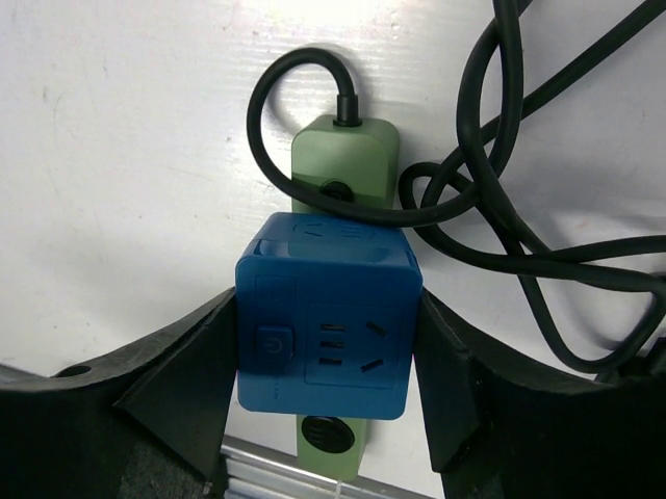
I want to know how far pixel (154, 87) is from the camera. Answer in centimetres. 21.9 cm.
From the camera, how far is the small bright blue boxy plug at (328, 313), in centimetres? 13.1 cm.
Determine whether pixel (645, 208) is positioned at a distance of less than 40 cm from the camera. Yep.
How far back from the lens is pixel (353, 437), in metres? 0.266 m.
